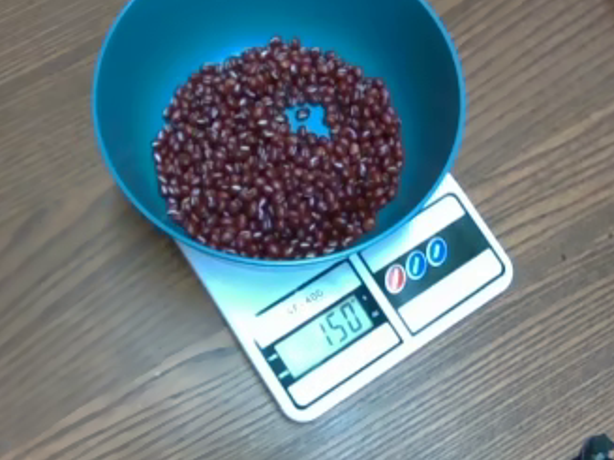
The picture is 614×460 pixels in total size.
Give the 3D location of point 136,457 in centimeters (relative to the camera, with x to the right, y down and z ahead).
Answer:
(-9.2, 12.2, 31.6)

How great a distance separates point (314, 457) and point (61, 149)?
0.239m

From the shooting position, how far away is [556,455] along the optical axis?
32.9 centimetres

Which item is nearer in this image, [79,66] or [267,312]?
[267,312]

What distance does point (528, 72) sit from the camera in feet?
1.350

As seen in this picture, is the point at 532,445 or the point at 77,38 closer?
the point at 532,445

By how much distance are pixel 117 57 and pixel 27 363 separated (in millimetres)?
174

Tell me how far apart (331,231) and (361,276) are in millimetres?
40

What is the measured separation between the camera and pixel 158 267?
353 millimetres

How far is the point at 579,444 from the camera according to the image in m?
0.332

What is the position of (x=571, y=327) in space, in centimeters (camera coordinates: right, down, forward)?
(15.2, 5.7, 35.4)

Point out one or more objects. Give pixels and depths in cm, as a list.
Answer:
- white scale (449, 265): 34.4 cm
- beans (280, 149): 32.6 cm
- blue bowl (419, 42): 31.0 cm

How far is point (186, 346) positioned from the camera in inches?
13.32

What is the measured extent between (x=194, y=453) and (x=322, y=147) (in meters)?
0.178

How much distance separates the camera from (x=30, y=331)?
336 millimetres

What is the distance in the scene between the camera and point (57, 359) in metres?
0.332

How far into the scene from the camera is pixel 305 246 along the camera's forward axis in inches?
12.12

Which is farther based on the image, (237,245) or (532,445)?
(532,445)
